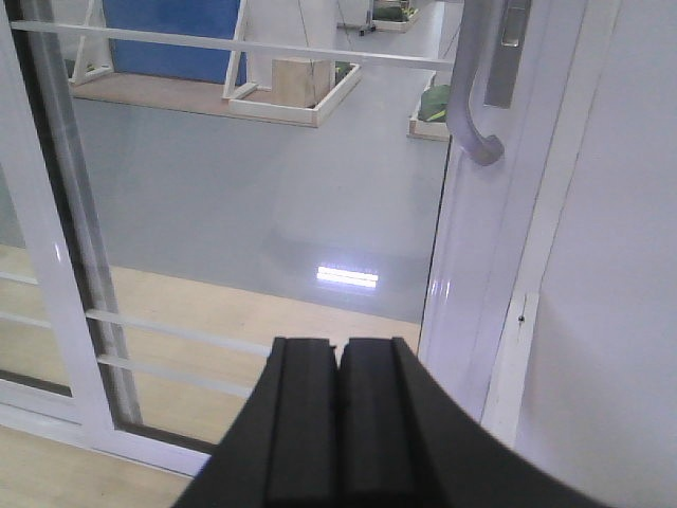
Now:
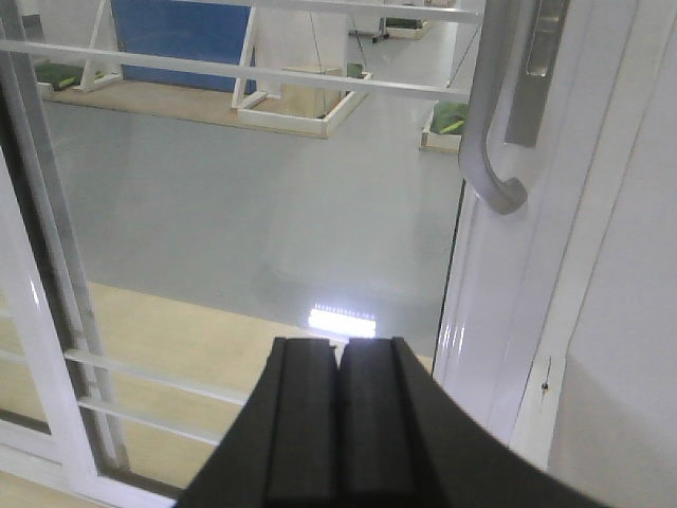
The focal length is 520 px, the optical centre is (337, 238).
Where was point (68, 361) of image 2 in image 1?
[89, 321]
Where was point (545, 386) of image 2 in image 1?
[521, 319]
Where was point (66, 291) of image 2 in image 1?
[88, 256]
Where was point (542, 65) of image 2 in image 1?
[514, 37]
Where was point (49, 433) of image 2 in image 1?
[70, 395]
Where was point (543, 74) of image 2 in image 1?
[515, 44]
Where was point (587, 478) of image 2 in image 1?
[560, 403]
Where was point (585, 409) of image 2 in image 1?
[556, 339]
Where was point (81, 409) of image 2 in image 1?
[101, 367]
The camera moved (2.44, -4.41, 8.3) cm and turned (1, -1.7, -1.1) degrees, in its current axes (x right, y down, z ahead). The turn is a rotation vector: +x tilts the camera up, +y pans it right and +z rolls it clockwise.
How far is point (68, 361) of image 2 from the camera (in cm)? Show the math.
Match in image 1: (89, 321)
Lens distortion: small
Corrected for the turn = (89, 321) rotated by (-1, 1.7, 1.1) degrees = (105, 325)
Parallax in x = 105 − 68 = 37 px
Pixels from centre = 105 − 337 = -232 px
Depth = (focal length × move right − pixels from centre × move ahead) / parallax = (520 × 2.44 − (-232) × 8.3) / 37 = (1268.8 − (-1925.6)) / 37 = 3194.4 / 37 = 86.3 cm
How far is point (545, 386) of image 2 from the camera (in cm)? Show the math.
Match in image 1: (521, 319)
Lens distortion: small
Corrected for the turn = (521, 319) rotated by (-1, 1.7, 1.1) degrees = (537, 333)
Parallax in y = 333 − 386 = -53 px
Pixels from centre = 333 − 238 = 95 px
Depth = (focal length × move down − pixels from centre × move ahead) / parallax = (520 × (-4.41) − 95 × 8.3) / (-53) = (-2293.2 − 788.5) / (-53) = -3081.7 / (-53) = 58.1 cm
